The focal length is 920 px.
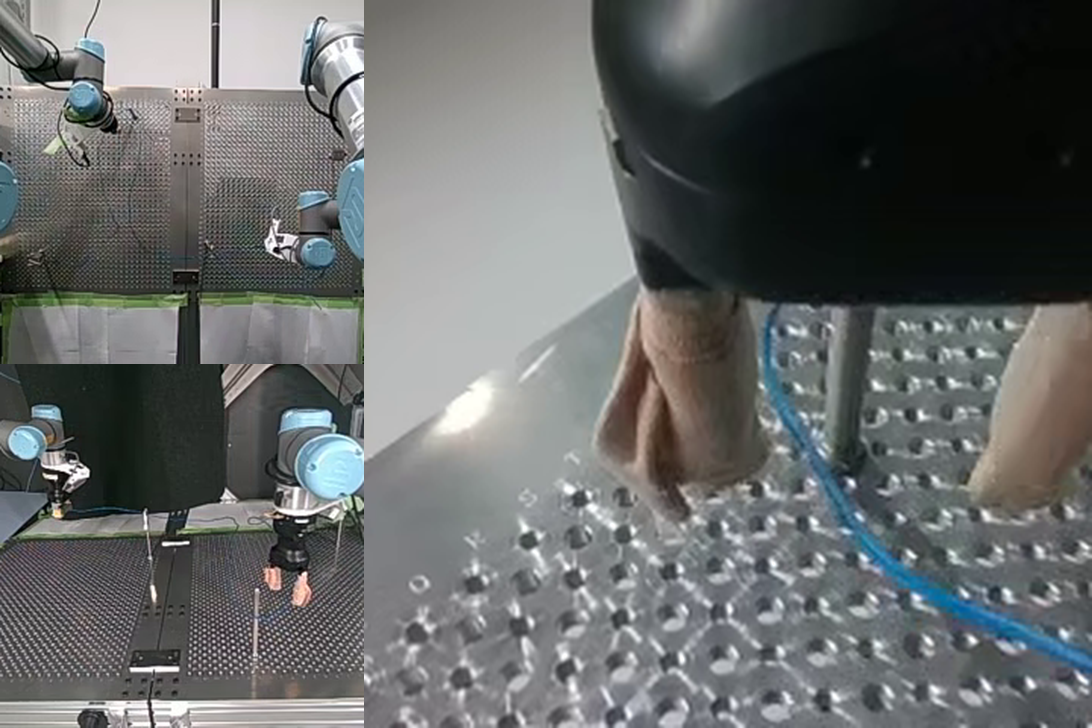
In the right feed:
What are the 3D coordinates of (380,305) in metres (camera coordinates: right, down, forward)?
(-0.128, -0.022, 0.361)

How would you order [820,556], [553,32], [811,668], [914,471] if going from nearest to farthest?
[811,668] → [820,556] → [914,471] → [553,32]

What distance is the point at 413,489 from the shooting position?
0.306 m

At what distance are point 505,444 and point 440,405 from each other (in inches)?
1.16

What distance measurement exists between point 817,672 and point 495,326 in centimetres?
17.7

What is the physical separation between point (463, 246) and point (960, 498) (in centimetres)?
21.9

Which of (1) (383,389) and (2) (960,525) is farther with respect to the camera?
(1) (383,389)

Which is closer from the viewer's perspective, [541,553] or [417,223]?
[541,553]

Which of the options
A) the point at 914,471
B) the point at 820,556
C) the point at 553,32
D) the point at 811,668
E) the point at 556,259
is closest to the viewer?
the point at 811,668

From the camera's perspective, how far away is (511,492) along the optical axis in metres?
0.304

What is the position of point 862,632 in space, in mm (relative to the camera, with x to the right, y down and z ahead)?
(40, 79, 268)

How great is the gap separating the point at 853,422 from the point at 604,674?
0.106 meters

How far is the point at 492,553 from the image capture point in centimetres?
28.9

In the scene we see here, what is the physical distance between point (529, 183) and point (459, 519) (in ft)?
0.550

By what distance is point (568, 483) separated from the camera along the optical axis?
305 mm

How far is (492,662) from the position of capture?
0.266 m

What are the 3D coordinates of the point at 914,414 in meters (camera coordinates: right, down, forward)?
(0.067, 0.018, 0.324)

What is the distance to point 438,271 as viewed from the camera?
37.3 centimetres

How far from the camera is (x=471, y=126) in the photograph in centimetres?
43.6

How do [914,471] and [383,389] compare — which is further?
[383,389]

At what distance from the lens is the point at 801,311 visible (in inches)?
14.03

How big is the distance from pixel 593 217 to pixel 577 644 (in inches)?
7.46

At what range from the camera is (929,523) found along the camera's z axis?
29.5 centimetres
